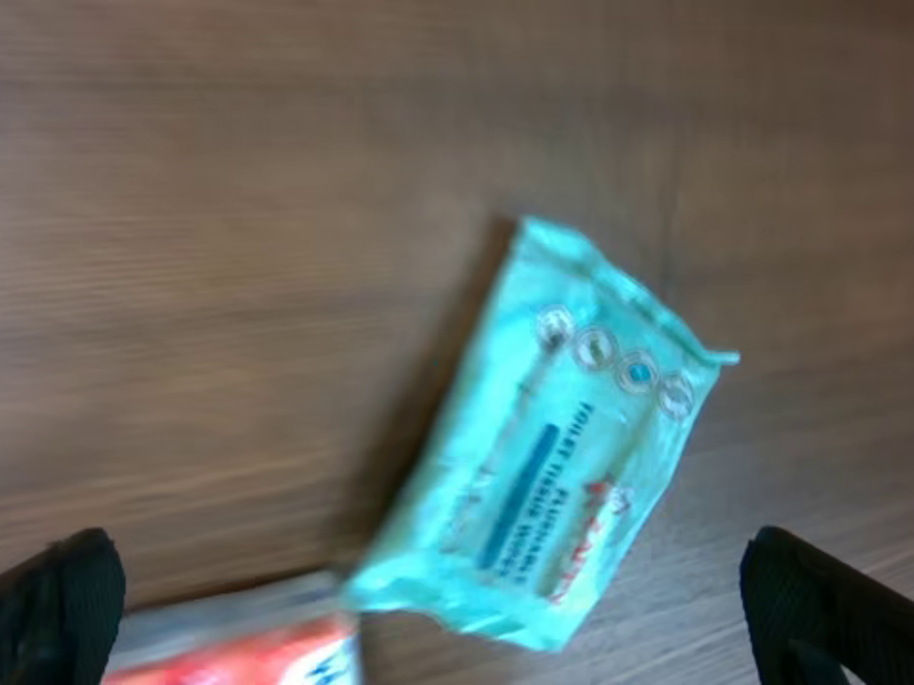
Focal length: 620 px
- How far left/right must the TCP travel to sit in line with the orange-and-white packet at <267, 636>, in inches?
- 2 inches left
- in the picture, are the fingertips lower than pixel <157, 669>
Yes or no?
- no
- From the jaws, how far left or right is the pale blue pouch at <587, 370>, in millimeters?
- 45 millimeters right
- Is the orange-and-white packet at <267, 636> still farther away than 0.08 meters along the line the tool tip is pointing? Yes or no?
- no
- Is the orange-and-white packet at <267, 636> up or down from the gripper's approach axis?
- down
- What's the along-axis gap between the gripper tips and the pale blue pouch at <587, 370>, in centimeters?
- 9 centimeters
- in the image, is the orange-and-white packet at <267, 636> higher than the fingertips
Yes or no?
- no
